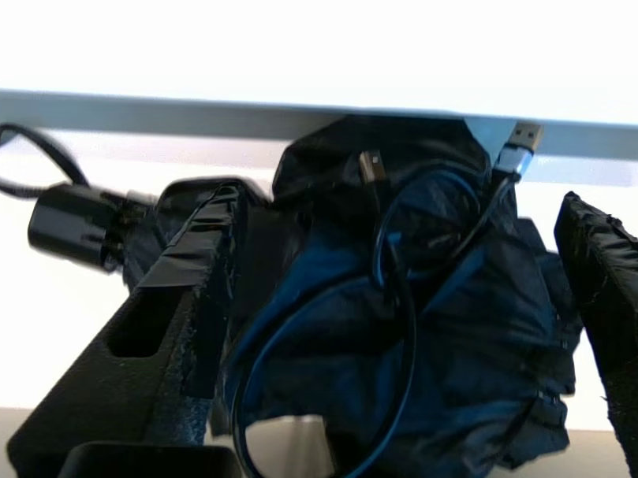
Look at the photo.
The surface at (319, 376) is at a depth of 18.9 centimetres.
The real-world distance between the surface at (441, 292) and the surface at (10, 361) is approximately 25.1 centimetres.
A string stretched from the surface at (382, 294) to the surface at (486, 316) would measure 4.3 centimetres.
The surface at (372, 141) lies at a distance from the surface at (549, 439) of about 14.2 centimetres.
